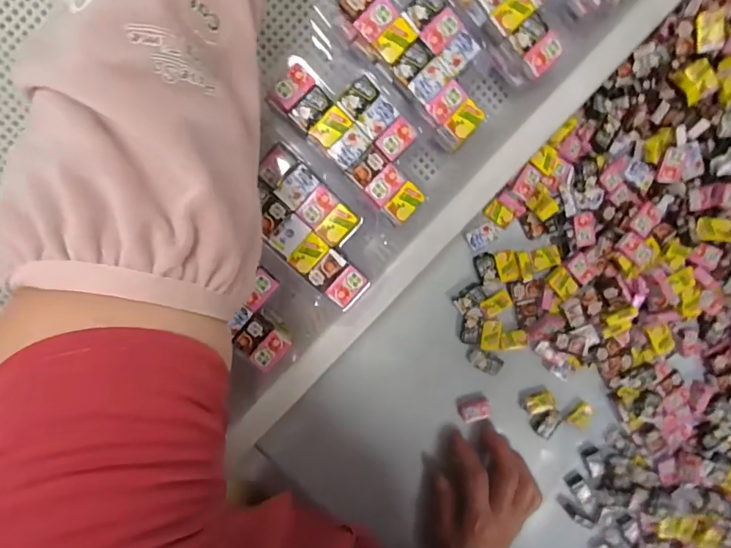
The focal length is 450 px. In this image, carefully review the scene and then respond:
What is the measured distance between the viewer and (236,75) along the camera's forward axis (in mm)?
202

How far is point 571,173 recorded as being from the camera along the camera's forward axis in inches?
14.82

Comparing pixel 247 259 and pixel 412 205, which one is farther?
pixel 412 205

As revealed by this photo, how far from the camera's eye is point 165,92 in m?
0.166

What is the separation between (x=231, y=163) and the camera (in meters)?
0.179

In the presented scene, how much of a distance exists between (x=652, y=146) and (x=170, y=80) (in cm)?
34.4

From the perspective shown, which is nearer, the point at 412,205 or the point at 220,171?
the point at 220,171

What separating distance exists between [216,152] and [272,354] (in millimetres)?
164

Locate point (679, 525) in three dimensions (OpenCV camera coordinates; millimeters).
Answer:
(303, 243, 432)

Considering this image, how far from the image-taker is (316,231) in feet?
0.969

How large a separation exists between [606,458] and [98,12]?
0.497 meters

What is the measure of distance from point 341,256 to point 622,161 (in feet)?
0.823

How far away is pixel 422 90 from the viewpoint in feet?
0.954

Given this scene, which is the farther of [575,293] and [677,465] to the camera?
[677,465]

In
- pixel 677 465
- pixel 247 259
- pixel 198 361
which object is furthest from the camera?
pixel 677 465

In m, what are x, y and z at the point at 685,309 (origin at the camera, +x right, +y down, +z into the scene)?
(0.272, 0.030, 0.380)

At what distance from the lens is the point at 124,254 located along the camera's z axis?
15.3cm

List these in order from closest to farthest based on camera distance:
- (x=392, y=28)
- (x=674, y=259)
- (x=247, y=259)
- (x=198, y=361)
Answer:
(x=198, y=361) < (x=247, y=259) < (x=392, y=28) < (x=674, y=259)

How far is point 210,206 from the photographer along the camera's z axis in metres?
0.163

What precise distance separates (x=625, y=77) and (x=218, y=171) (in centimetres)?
33.7

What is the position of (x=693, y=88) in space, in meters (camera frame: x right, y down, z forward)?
(0.248, -0.141, 0.339)

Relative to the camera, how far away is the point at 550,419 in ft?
1.342

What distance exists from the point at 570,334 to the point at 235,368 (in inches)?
10.76
